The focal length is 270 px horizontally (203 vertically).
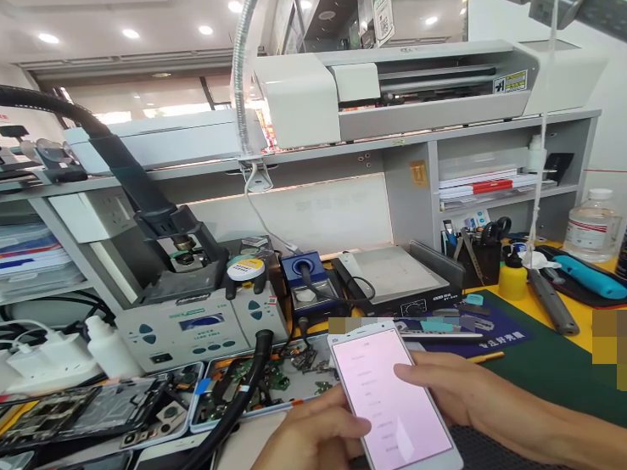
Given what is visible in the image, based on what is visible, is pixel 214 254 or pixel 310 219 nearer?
pixel 214 254

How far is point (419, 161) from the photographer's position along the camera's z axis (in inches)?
16.49

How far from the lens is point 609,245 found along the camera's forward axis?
1.485ft

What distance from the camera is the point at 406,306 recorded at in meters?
0.415

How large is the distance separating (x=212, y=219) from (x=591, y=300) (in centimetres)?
68.1

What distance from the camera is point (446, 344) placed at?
0.370 meters

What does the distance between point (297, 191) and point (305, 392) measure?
1.414 feet

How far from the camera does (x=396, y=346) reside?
10.35 inches

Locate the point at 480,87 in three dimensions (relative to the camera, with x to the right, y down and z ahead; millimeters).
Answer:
(292, -341, 421)

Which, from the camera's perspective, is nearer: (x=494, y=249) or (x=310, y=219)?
(x=494, y=249)

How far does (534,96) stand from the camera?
0.365 metres

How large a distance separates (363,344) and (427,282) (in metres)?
0.207

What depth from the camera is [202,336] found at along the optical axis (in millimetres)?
383

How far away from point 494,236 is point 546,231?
0.972 feet

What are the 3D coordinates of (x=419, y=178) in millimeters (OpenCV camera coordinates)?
(181, -128, 441)

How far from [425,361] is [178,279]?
13.01 inches

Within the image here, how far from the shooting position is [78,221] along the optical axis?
0.372 m

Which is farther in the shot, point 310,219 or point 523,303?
point 310,219

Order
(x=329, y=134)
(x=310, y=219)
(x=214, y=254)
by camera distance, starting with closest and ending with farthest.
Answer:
(x=329, y=134) < (x=214, y=254) < (x=310, y=219)

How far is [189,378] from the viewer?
0.388 metres

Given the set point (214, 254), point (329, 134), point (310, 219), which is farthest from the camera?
point (310, 219)

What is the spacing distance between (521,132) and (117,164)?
0.671 meters

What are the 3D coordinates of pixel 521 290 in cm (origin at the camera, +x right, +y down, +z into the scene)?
(32.6, 11.4, 41.9)
